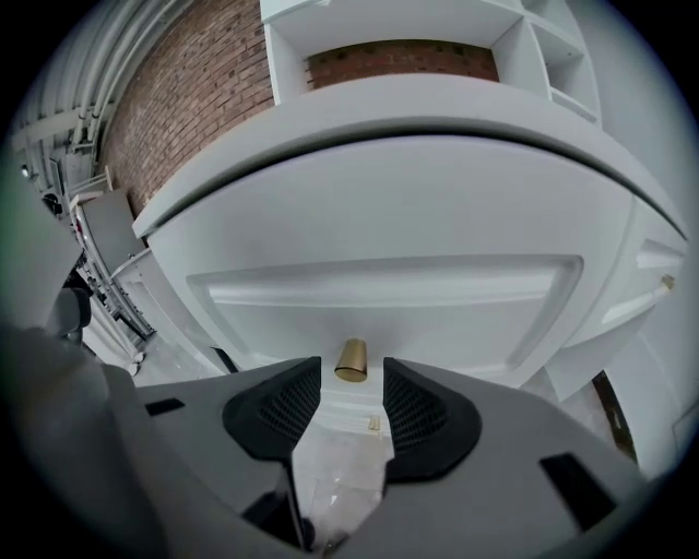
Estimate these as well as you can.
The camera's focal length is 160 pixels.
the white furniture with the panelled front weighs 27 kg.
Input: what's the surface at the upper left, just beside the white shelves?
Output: a brick wall
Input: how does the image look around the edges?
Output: dark, with curved fisheye distortion
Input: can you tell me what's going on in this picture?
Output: a gripper with two black-padded fingers is lined up with a gold knob on a white drawer, with white shelving and a brick wall behind.
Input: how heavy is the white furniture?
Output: it weighs 27 kg.
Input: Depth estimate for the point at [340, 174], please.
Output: 5.4 cm
